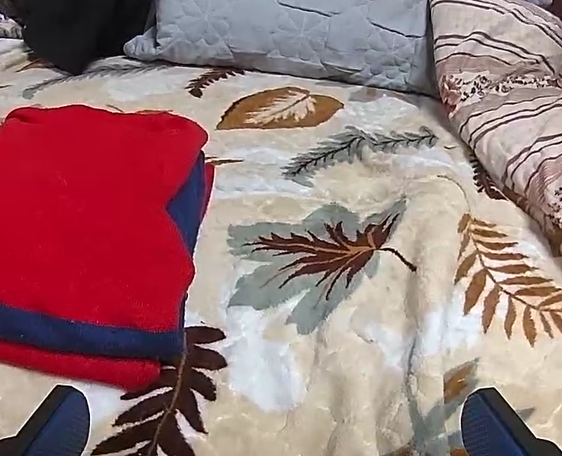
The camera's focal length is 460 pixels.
larger camera distance pixel (134, 337) or pixel (284, 255) - pixel (284, 255)
viewer distance to pixel (32, 153) - 0.287 m
pixel (192, 332) observed depth - 0.255 m
depth at pixel (501, 39) - 0.578 m
